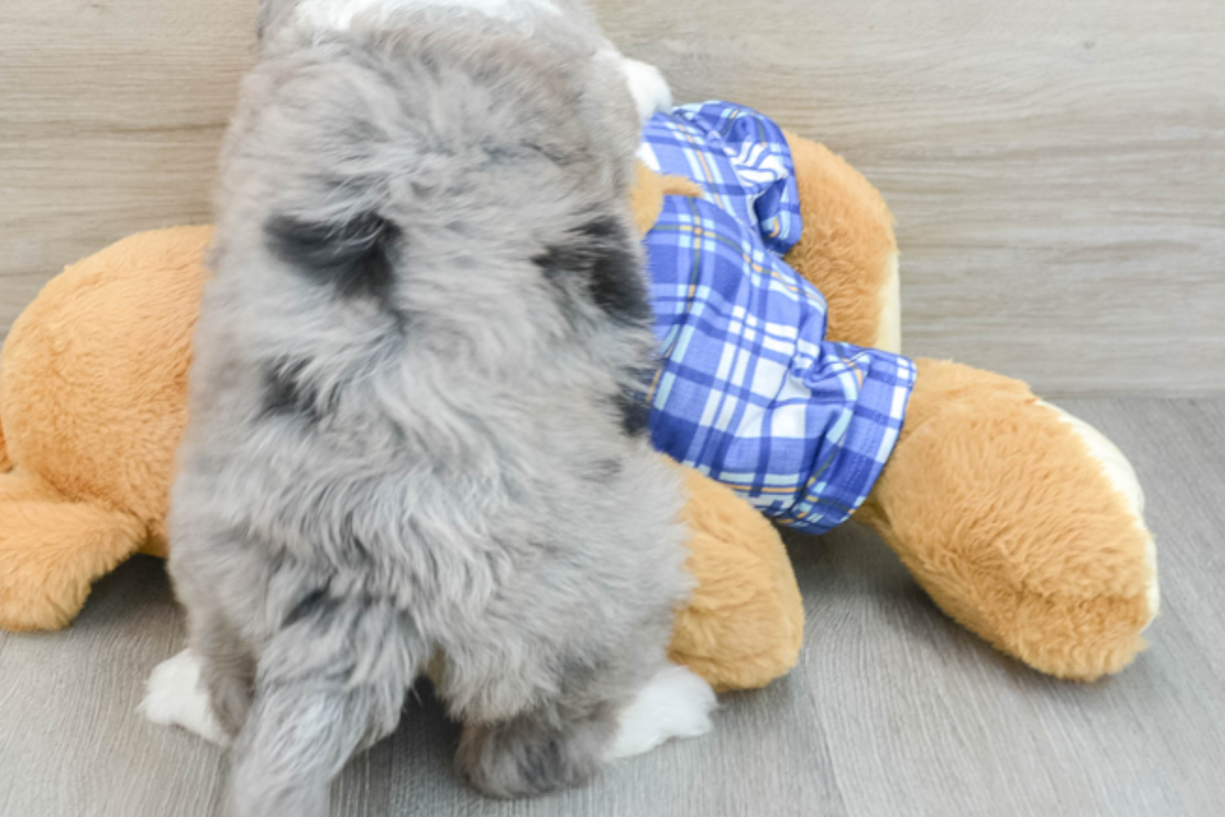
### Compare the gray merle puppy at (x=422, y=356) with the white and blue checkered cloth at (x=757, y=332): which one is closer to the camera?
The gray merle puppy, it seems.

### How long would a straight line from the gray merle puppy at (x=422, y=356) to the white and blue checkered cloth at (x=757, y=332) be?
That's roughly 16 cm.

